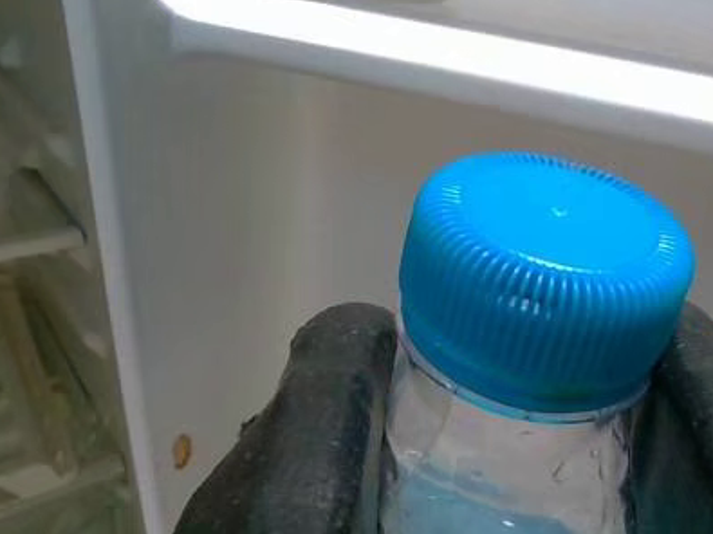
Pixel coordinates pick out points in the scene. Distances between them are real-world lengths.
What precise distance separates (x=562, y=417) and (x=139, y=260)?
0.162m

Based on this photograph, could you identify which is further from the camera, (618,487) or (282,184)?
(282,184)

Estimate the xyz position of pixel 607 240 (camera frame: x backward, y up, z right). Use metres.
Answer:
(-0.073, 0.003, 0.026)

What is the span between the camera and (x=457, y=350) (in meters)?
0.074

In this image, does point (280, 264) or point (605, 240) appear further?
point (280, 264)

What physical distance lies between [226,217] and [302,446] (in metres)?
0.170

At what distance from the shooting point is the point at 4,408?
0.534 metres

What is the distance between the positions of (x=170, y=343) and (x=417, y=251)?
0.170m

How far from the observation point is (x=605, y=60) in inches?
6.20

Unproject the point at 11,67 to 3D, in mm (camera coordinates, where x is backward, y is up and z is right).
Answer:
(-442, 111, -192)

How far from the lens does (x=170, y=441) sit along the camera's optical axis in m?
0.250

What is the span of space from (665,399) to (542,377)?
0.58 inches

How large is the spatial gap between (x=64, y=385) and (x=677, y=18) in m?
0.502

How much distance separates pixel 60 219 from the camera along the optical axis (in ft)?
1.425

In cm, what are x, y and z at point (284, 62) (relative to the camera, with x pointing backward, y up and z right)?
(-18.1, 4.9, -1.7)

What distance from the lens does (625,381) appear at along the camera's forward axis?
73mm

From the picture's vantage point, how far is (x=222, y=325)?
24.7 cm

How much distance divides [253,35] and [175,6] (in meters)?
0.018

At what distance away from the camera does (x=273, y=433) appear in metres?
0.068

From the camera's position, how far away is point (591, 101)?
15.4 centimetres

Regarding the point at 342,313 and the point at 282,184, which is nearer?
the point at 342,313

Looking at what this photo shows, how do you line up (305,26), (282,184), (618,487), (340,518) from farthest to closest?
(282,184) → (305,26) → (618,487) → (340,518)

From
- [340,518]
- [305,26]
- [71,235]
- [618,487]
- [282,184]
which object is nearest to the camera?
[340,518]
